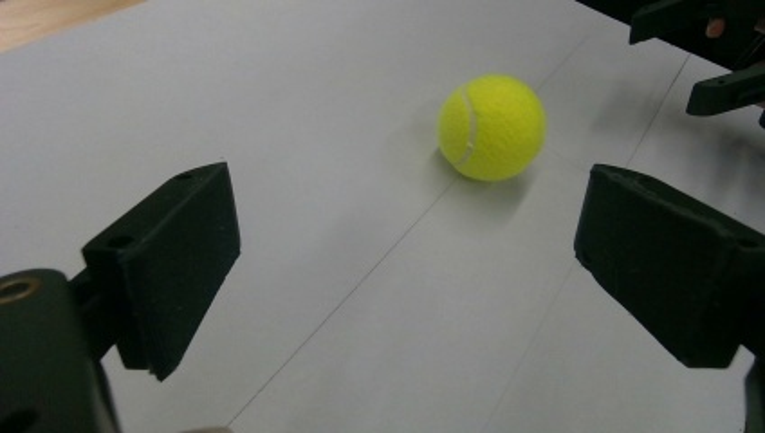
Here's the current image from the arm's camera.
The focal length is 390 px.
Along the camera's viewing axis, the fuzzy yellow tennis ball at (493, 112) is 22.2 cm out.
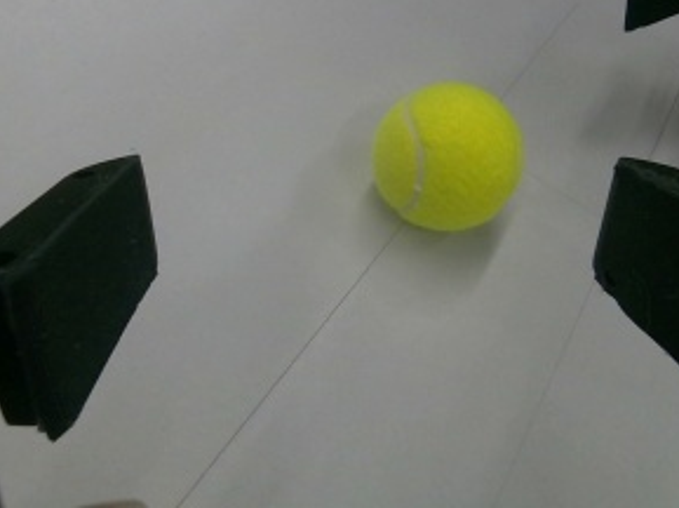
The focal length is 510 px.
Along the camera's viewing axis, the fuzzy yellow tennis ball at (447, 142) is 20.2 cm out.
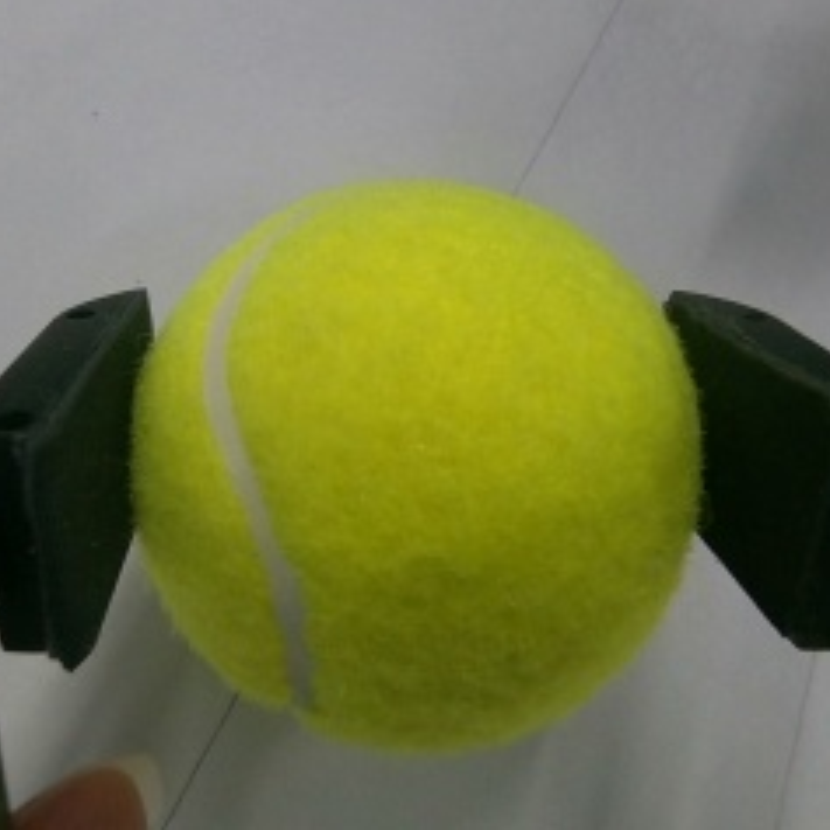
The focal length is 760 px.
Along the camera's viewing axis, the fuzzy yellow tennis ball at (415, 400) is 7.6 cm out.
